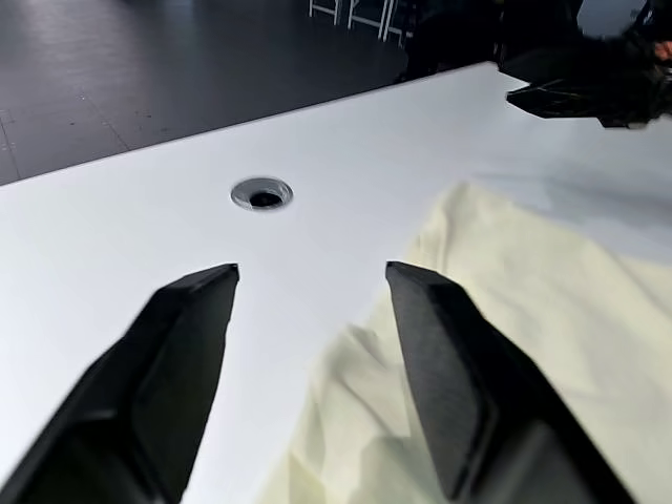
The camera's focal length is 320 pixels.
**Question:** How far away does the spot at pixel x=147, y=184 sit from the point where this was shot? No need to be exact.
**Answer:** approx. 13 in

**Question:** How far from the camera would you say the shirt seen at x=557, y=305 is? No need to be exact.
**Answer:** approx. 10 in

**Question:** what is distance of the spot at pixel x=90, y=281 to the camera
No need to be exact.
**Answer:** approx. 9 in

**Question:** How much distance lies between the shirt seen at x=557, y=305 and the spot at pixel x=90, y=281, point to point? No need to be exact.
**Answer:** approx. 14 in

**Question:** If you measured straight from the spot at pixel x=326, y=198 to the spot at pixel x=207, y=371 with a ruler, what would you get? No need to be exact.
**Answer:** approx. 11 in

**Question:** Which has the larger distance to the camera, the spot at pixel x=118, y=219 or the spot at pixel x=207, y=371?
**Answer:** the spot at pixel x=118, y=219

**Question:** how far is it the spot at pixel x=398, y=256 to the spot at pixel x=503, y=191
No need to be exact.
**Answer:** approx. 7 in

